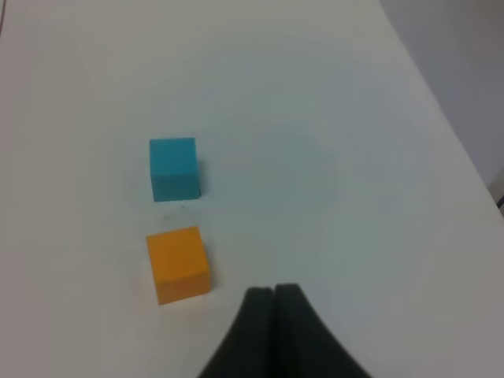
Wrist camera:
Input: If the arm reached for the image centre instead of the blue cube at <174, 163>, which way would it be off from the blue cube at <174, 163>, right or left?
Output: right
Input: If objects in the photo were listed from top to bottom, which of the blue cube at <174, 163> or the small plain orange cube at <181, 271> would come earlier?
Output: the blue cube
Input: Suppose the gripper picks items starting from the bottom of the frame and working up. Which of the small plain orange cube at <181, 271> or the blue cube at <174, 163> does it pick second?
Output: the blue cube
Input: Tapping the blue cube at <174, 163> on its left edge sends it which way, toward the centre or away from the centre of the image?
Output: toward the centre
